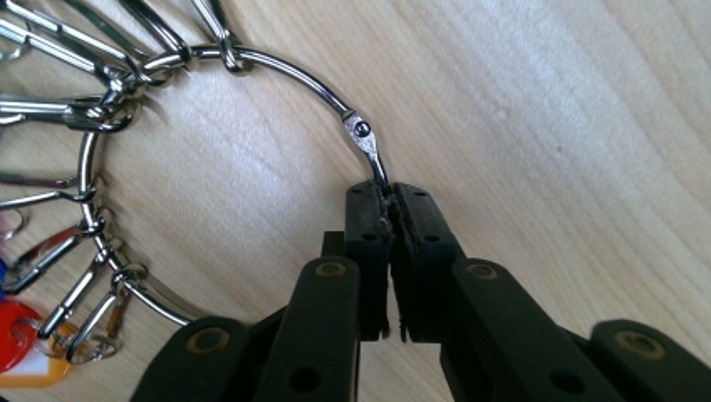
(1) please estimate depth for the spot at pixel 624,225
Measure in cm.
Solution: 11.5
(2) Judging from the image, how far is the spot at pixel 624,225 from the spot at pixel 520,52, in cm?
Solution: 6.5
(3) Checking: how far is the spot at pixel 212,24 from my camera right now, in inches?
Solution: 3.6
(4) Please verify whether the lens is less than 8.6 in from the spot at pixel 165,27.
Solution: Yes.
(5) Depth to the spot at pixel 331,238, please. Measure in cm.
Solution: 8.9
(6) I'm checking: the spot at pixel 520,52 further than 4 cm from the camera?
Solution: Yes.
